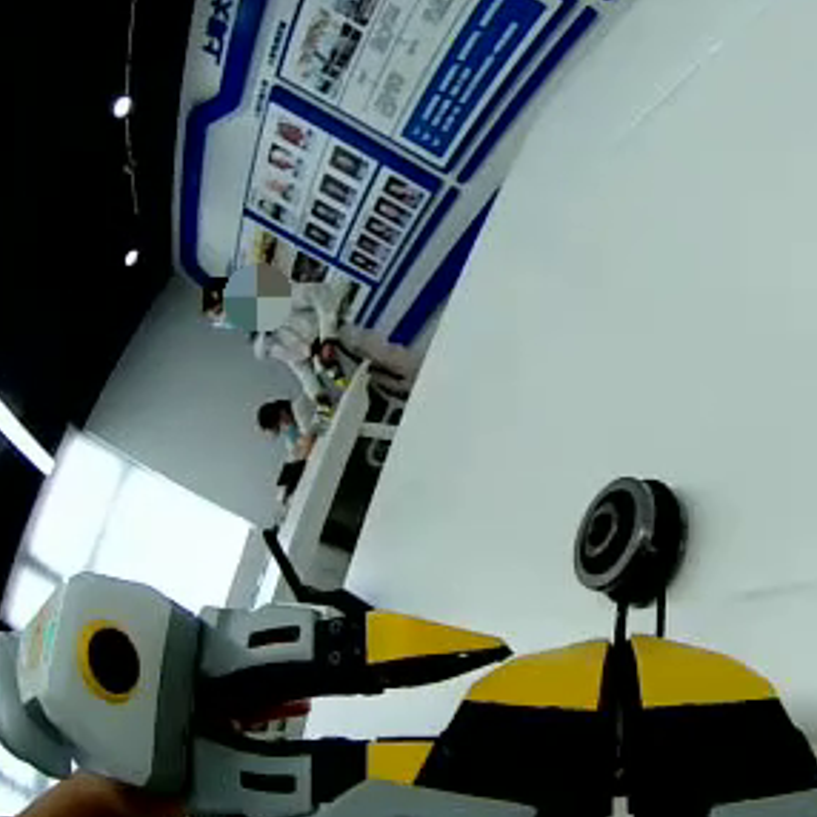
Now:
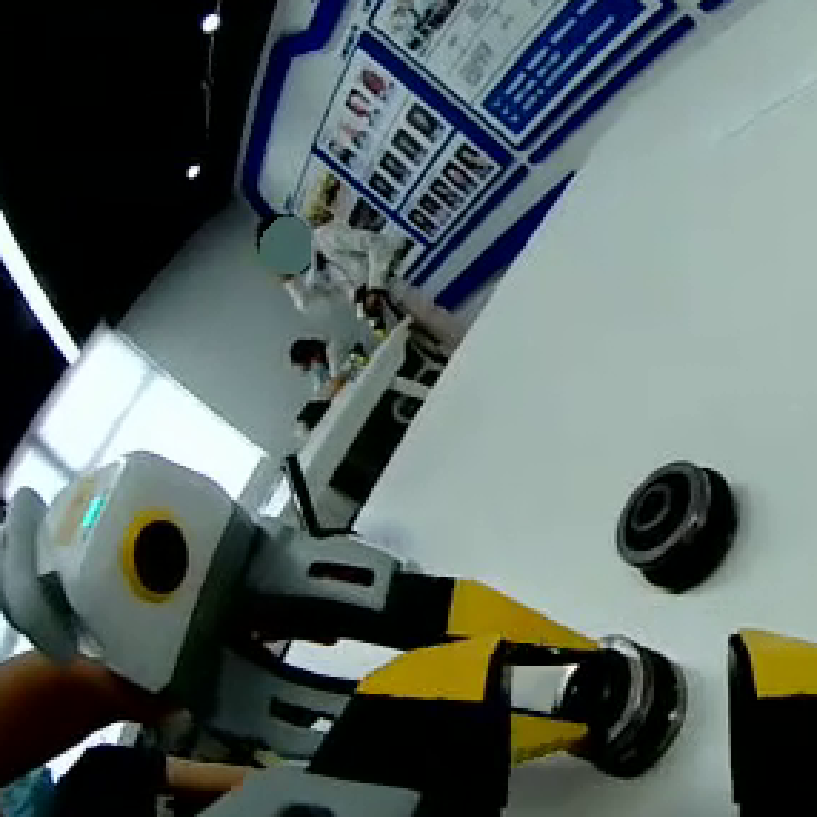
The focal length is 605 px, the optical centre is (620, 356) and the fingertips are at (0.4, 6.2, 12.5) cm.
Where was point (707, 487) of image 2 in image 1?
[650, 498]
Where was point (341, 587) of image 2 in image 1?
[276, 649]
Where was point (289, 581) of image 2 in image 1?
[232, 657]
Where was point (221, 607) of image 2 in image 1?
[184, 696]
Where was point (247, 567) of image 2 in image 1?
[199, 654]
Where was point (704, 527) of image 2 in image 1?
[653, 539]
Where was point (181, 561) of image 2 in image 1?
[133, 661]
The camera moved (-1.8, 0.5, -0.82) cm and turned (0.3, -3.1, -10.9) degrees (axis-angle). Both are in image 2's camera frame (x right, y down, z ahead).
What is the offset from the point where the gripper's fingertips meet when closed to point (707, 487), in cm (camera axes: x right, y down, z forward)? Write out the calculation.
Match in image 1: (650, 498)
Lens distortion: small
With the camera's turn undone = (650, 498) rotated by (-0.3, 3.1, 10.9) degrees = (655, 508)
Parallax in x = 655 − 707 = -52 px
Pixels from centre = 655 − 620 = 35 px
Depth = (focal length × move right − pixels from centre × move ahead) / parallax = (605 × (-1.8) − 35 × (-0.82)) / (-52) = (-1089 − (-28.7)) / (-52) = -1060.3 / (-52) = 20.4 cm
Right of the camera = (x − centre x) × depth / focal length = (707 − 620) × 20.4 / 605 = 2.9 cm
Down from the camera = (y − centre y) × depth / focal length = (487 − 356) × 20.4 / 605 = 4.4 cm
From the fingertips = (right, down, depth) − fingertips = (2.9, 4.4, 20.4) − (0.4, 6.2, 12.5) = (2.5, -1.8, 7.9) cm
If I closed now, would that point be between the fingertips? no
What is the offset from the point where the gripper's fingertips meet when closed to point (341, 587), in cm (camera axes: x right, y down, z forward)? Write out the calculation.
Match in image 1: (276, 649)
Lens distortion: too large to triangulate
Depth ≈ 17.6 cm
Right of the camera ≈ -9.3 cm
Down from the camera ≈ 7.7 cm
From the fingertips = (right, down, depth) − fingertips = (-9.3, 7.7, 17.6) − (0.4, 6.2, 12.5) = (-9.7, 1.5, 5.1) cm
If I closed now, would that point be between the fingertips? no
